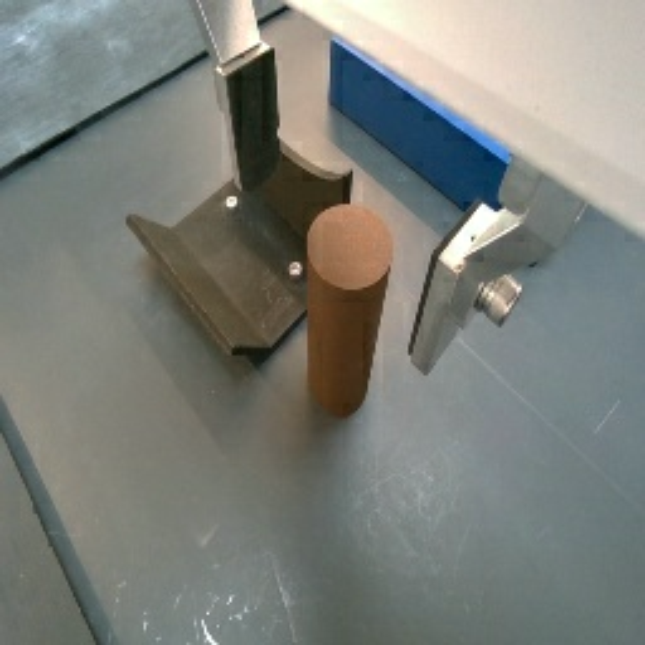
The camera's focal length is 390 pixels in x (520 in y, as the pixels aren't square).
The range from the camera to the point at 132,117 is 38.9 cm.
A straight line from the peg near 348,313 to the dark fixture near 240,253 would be 14.6 cm long.
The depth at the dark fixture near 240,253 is 30.3 cm.
